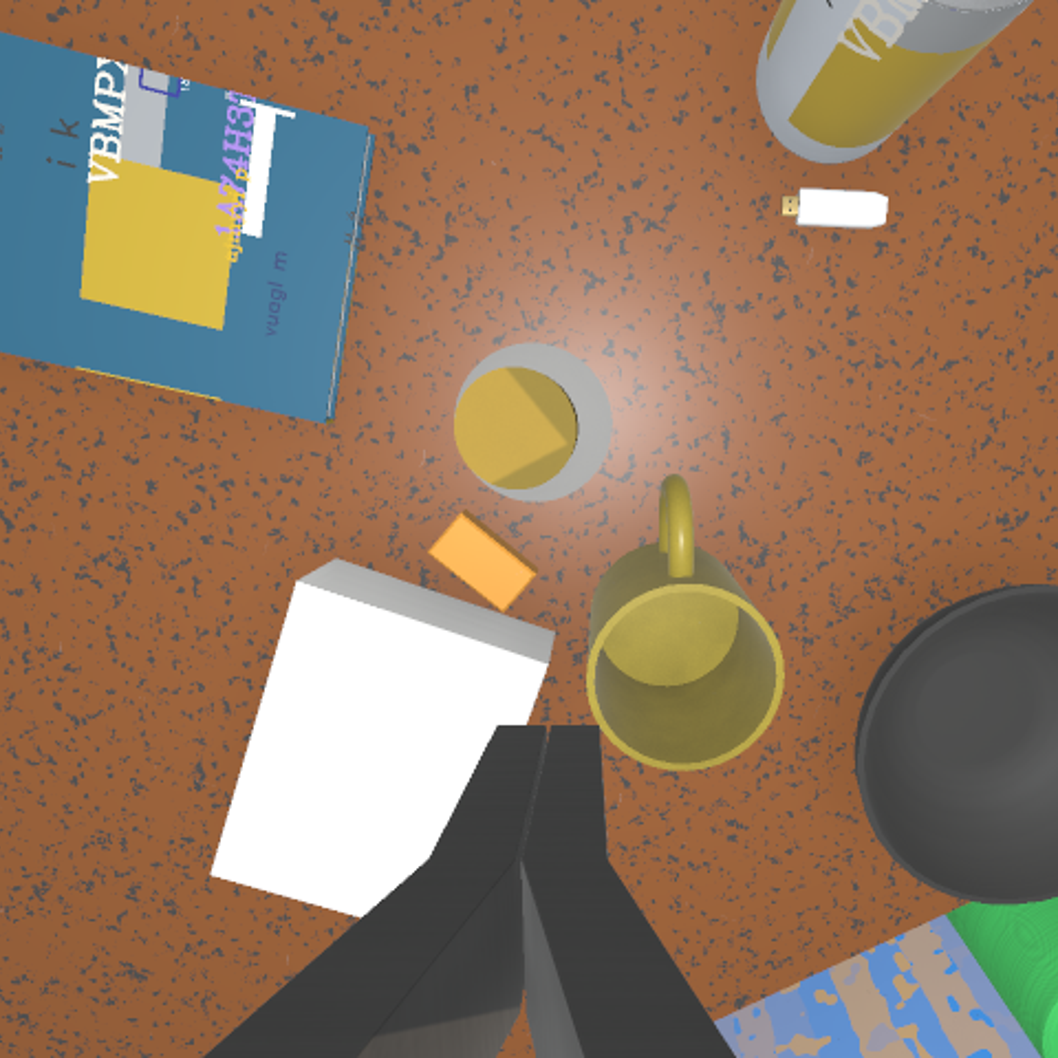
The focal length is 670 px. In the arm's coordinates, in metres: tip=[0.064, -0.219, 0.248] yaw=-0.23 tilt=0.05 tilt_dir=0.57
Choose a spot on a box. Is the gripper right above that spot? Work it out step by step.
Box: pixel (371, 735)
Spot straight below the gripper: (585, 528)
Error right in the picture ≈ -0.091 m
Error up in the picture ≈ -0.083 m
Picture right, in the arm's axes = (cos(yaw), sin(yaw)) = (cos(-0.23), sin(-0.23)) = (0.974, -0.228)
Picture up, in the arm's axes = (-sin(yaw), cos(yaw)) = (0.228, 0.974)
Move = error right · picture right + error up · picture up = -0.091 · (0.974, -0.228) + (-0.083) · (0.228, 0.974) = (-0.108, -0.060) m
Target = tip + move = (0.064, -0.219) + (-0.108, -0.060) = (-0.044, -0.279) m
Length of the move = √((-0.108)² + (-0.060)²) = 0.124 m
Lined up (within 0.02 m)? 0.124 ≥ 0.02, so no
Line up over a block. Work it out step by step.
Block: pixel (483, 560)
Spot straight below the gripper: (585, 528)
Error right in the picture ≈ -0.046 m
Error up in the picture ≈ -0.013 m
Picture right, in the arm's axes = (cos(yaw), sin(yaw)) = (cos(-0.23), sin(-0.23)) = (0.974, -0.228)
Picture up, in the arm's axes = (-sin(yaw), cos(yaw)) = (0.228, 0.974)
Move = error right · picture right + error up · picture up = -0.046 · (0.974, -0.228) + (-0.013) · (0.228, 0.974) = (-0.048, -0.002) m
Target = tip + move = (0.064, -0.219) + (-0.048, -0.002) = (0.016, -0.221) m
Length of the move = √((-0.048)² + (-0.002)²) = 0.048 m
Lined up to begin with (within 0.02 m)? 0.048 ≥ 0.02, so no
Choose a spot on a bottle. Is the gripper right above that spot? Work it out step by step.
Bottle: pixel (532, 422)
Spot straight below the gripper: (585, 528)
Error right in the picture ≈ -0.009 m
Error up in the picture ≈ 0.053 m
Picture right, in the arm's axes = (cos(yaw), sin(yaw)) = (cos(-0.23), sin(-0.23)) = (0.974, -0.228)
Picture up, in the arm's axes = (-sin(yaw), cos(yaw)) = (0.228, 0.974)
Move = error right · picture right + error up · picture up = -0.009 · (0.974, -0.228) + 0.053 · (0.228, 0.974) = (0.003, 0.054) m
Target = tip + move = (0.064, -0.219) + (0.003, 0.054) = (0.067, -0.165) m
Length of the move = √(0.003² + 0.054²) = 0.054 m
Lined up (within 0.02 m)? 0.054 ≥ 0.02, so no
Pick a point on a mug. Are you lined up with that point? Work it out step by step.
Mug: pixel (679, 651)
Spot straight below the gripper: (585, 528)
Error right in the picture ≈ 0.046 m
Error up in the picture ≈ -0.060 m
Picture right, in the arm's axes = (cos(yaw), sin(yaw)) = (cos(-0.23), sin(-0.23)) = (0.974, -0.228)
Picture up, in the arm's axes = (-sin(yaw), cos(yaw)) = (0.228, 0.974)
Move = error right · picture right + error up · picture up = 0.046 · (0.974, -0.228) + (-0.060) · (0.228, 0.974) = (0.031, -0.069) m
Target = tip + move = (0.064, -0.219) + (0.031, -0.069) = (0.095, -0.288) m
Length of the move = √(0.031² + (-0.069)²) = 0.076 m
Lined up (within 0.02 m)? 0.076 ≥ 0.02, so no
